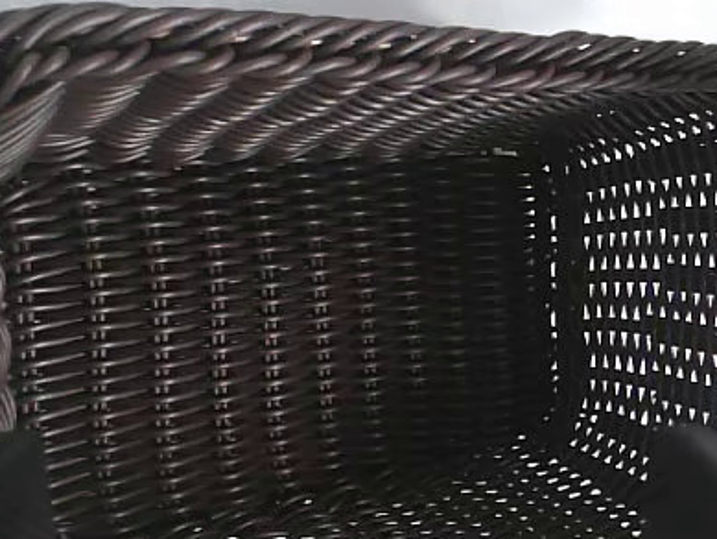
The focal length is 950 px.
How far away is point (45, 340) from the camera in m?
0.284

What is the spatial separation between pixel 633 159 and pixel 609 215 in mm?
25

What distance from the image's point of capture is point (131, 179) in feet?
0.963

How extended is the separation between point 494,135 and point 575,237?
6.6 centimetres

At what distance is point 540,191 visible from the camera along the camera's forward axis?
37.7 centimetres

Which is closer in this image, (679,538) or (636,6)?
(679,538)

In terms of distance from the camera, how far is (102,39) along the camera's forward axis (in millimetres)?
193

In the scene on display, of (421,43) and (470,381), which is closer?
(421,43)

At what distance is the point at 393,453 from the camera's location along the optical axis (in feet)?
1.159

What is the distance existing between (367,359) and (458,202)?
6.9cm

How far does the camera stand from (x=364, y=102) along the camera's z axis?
0.254 meters

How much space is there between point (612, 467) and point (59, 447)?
0.664 ft

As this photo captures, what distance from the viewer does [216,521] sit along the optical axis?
31.4 centimetres

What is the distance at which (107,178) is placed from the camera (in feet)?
0.946

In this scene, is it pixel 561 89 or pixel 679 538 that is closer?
pixel 679 538

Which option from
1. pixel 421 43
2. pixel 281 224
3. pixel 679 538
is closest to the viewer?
pixel 679 538

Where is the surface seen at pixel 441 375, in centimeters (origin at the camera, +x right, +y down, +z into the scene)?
(3.2, 4.0, 36.3)

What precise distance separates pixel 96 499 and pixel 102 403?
0.098 feet

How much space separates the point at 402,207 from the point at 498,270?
52 mm

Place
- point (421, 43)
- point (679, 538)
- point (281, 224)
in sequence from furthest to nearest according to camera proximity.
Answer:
point (281, 224)
point (421, 43)
point (679, 538)

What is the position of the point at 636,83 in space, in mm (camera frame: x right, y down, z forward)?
(79, -53, 272)

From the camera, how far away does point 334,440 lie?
34.0 cm

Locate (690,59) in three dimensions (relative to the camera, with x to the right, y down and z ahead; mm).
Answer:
(97, -61, 279)
